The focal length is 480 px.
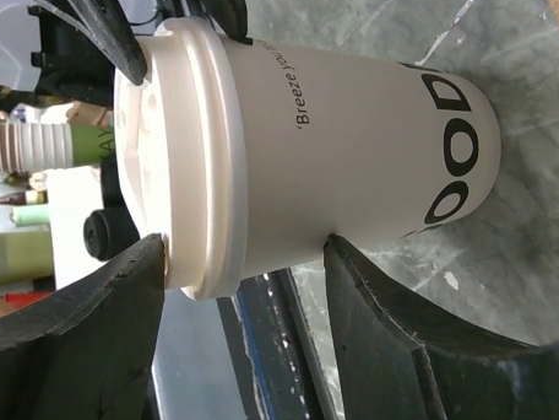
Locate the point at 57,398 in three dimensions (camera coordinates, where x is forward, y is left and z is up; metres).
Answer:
(0.069, 0.032, -0.027)

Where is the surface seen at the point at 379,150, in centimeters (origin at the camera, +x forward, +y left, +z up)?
(14.5, -3.0, 1.8)

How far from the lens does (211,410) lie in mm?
528

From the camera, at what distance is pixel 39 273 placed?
94.01 inches

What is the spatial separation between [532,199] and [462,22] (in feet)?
0.239

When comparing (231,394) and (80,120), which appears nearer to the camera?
(231,394)

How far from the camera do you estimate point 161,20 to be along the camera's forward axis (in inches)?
21.40

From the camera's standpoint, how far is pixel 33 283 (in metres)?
2.439

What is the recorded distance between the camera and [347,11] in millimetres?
250

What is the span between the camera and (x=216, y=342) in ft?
1.605

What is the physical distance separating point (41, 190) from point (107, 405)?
2769 millimetres

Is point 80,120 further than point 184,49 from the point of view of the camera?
Yes

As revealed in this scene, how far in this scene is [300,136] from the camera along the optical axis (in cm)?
13.0

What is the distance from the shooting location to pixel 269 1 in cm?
32.8

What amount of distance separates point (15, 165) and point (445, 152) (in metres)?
0.829

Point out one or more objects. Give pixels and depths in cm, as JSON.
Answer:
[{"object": "off-white paper cup", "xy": [353, 151], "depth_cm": 14.0}]

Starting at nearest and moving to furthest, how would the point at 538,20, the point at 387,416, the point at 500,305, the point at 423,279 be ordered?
1. the point at 387,416
2. the point at 538,20
3. the point at 500,305
4. the point at 423,279

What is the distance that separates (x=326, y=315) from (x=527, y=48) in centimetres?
18.9
